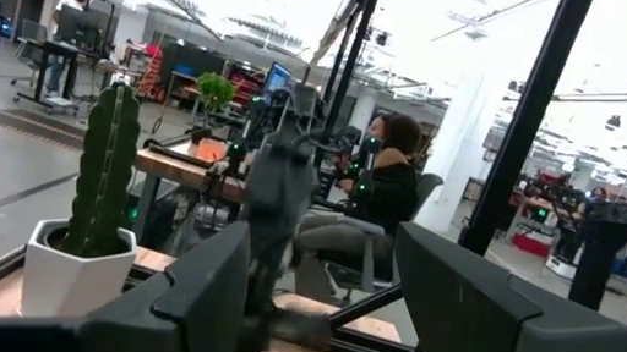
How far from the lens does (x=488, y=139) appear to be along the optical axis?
507.8cm

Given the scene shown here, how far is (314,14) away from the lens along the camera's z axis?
5.141m

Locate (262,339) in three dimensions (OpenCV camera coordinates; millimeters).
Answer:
(-52, 165, 397)

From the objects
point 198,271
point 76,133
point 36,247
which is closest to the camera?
point 198,271

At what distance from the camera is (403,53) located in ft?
17.051

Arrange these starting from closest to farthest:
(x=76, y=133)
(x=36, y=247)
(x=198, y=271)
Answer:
(x=198, y=271), (x=36, y=247), (x=76, y=133)

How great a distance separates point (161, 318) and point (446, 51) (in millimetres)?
5681

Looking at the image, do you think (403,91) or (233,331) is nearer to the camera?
(233,331)

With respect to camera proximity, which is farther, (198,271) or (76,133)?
(76,133)

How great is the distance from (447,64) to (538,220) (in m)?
2.442

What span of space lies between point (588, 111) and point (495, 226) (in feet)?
16.827

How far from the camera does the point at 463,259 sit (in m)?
0.082

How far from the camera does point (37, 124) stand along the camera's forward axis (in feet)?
15.284

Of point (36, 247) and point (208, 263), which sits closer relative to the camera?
point (208, 263)

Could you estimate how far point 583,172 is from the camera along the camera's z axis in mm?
4986

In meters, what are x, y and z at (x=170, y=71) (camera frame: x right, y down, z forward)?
(-1.916, -1.403, 5.204)

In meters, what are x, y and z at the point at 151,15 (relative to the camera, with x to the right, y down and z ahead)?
(-2.148, -2.129, 5.098)

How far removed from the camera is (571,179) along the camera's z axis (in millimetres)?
5040

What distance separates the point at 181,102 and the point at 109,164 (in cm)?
509.1

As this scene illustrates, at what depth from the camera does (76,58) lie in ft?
16.831

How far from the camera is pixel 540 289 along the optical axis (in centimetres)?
7.2

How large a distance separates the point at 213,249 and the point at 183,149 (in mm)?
2047

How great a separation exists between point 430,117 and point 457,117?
0.405 meters
